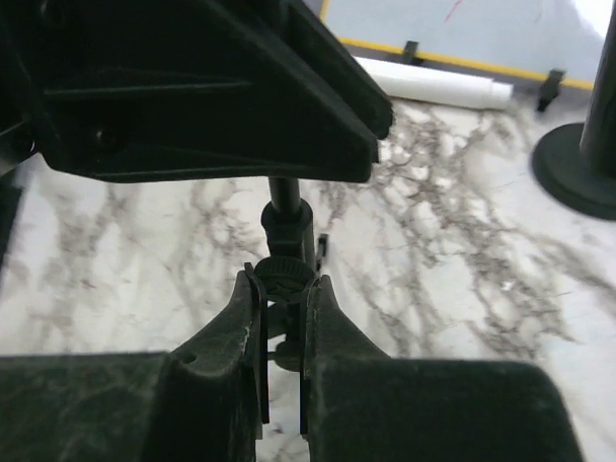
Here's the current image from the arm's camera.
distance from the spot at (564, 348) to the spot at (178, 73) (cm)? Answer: 29.1 cm.
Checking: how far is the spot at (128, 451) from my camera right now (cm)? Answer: 3.3 cm.
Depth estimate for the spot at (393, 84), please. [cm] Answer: 42.8 cm.
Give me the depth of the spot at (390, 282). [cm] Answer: 30.7 cm.
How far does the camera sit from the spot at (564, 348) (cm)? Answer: 26.5 cm.
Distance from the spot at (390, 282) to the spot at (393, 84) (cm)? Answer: 23.3 cm.
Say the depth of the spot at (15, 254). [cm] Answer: 35.4 cm.
